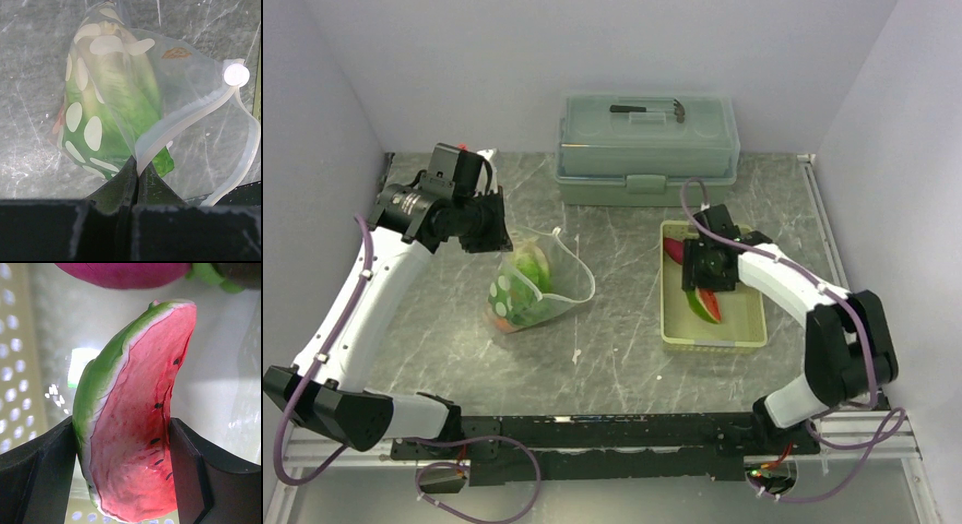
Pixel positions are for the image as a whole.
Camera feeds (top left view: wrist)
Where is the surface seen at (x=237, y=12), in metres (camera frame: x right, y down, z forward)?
(0.185, -0.204, 0.389)

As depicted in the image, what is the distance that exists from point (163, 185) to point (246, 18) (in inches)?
16.46

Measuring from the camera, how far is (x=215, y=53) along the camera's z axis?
402mm

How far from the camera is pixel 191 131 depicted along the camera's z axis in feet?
1.43

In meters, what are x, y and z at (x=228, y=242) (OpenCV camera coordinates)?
(0.013, 0.015, 0.030)

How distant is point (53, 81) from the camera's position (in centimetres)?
36.5

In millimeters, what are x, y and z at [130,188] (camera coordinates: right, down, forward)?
(0, 22, 91)

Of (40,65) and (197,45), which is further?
(197,45)

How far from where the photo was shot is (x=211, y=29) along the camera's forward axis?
0.39 metres

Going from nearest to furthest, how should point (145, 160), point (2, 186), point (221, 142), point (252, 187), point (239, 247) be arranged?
point (239, 247) → point (145, 160) → point (2, 186) → point (221, 142) → point (252, 187)

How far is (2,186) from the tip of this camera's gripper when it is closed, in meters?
0.33

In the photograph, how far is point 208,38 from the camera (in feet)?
1.29

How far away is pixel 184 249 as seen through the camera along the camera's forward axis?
3.0 cm

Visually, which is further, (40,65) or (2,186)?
(2,186)

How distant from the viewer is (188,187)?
1.541ft

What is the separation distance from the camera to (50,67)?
1.177ft

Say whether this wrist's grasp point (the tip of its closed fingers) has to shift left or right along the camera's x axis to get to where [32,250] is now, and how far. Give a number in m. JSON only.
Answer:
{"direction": "left", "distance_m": 0.020}

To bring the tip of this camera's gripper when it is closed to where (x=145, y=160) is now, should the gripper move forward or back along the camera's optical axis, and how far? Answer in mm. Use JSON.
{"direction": "back", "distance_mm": 23}

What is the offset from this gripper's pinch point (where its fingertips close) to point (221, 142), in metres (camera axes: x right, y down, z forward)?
(0.175, 0.006, 0.306)

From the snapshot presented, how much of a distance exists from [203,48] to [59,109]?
26.0 cm

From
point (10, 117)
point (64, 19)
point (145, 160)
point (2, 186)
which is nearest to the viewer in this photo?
point (145, 160)

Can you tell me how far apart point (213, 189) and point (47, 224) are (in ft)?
1.64

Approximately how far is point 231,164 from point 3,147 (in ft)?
1.38

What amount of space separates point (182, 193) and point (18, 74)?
0.36 meters

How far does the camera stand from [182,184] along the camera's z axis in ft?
1.52

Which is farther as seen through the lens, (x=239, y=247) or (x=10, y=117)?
(x=10, y=117)

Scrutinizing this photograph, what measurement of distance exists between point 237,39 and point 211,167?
0.810ft
